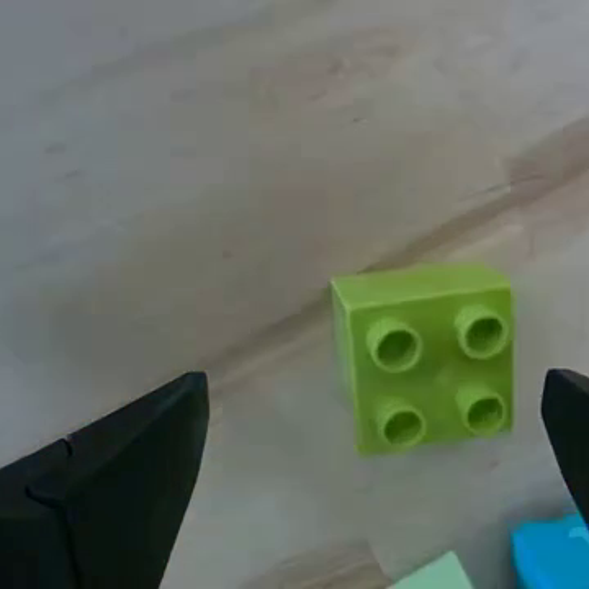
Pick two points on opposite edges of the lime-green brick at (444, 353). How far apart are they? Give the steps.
Real span ≈ 3.2 cm
Edge pixels: (344, 367), (513, 345)
Span in the image = √((513 - 344)² + (367 - 345)²) = 170 px
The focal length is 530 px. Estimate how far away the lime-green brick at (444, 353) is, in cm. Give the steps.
Depth = focal length × real span / span in the image = 530 × 3.2 / 170 = 10.0 cm
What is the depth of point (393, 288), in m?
0.10
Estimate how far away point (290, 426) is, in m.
0.12
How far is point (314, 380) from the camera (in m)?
0.12
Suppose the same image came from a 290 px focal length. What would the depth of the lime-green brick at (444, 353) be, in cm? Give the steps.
Depth = focal length × real span / span in the image = 290 × 3.2 / 170 = 5.5 cm
